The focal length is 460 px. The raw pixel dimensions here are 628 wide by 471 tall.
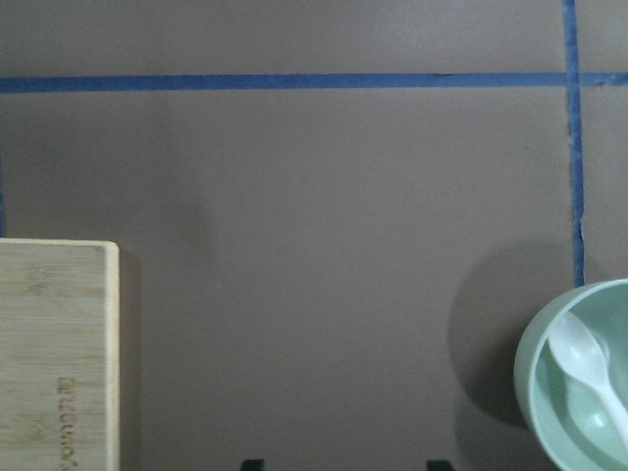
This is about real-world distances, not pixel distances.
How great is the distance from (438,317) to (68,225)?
0.856ft

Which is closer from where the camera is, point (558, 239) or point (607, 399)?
point (607, 399)

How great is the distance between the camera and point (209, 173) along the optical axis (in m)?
0.310

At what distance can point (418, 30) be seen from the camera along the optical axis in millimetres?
322

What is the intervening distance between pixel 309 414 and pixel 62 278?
186mm

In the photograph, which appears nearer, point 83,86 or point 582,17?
point 83,86

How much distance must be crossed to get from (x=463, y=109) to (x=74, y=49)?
26.8cm

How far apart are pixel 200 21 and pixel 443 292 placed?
252 mm

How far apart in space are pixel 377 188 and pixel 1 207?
25.1 cm

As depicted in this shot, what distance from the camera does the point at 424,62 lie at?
32.3 cm

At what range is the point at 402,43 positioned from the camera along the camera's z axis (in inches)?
12.64

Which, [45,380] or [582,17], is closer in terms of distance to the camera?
[45,380]

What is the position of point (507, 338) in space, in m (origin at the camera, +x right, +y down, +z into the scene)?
(0.141, 0.073, 0.332)

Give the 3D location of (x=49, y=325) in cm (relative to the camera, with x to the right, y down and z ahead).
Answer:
(-16.5, 5.4, 28.5)

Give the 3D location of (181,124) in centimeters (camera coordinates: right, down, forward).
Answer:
(-9.0, -7.7, 30.8)

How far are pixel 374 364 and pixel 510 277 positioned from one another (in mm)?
118

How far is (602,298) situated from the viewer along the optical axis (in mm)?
309

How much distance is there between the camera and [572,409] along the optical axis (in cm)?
33.1

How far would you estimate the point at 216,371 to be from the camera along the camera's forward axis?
313 millimetres

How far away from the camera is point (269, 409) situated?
1.039 feet

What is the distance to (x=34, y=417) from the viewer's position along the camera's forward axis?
285 millimetres
